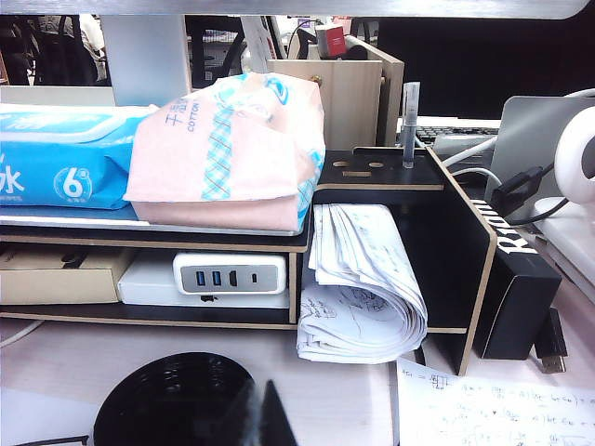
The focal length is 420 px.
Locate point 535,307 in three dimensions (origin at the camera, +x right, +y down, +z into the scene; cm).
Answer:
(17.3, 6.4, 31.7)

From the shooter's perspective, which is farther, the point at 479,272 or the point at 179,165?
the point at 479,272

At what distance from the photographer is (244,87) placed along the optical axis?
13.07 inches

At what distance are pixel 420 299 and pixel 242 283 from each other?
4.84 inches

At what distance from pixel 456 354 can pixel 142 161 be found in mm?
271

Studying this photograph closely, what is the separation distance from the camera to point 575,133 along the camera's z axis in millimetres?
386

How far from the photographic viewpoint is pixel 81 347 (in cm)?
34.7

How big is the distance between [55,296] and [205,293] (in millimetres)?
119

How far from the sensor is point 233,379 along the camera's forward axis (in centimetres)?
30.7

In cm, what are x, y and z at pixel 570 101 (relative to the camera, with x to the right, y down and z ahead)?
(30.0, -13.5, 47.6)

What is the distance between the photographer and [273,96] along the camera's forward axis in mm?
325

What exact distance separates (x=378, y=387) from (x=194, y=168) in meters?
0.209

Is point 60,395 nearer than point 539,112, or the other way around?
point 60,395

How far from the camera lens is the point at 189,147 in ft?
0.874

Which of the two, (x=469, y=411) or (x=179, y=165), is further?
(x=469, y=411)

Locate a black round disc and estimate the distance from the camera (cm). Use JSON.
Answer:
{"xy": [178, 400], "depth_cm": 30.0}

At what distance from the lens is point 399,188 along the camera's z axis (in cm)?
37.4

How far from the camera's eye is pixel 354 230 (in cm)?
31.4
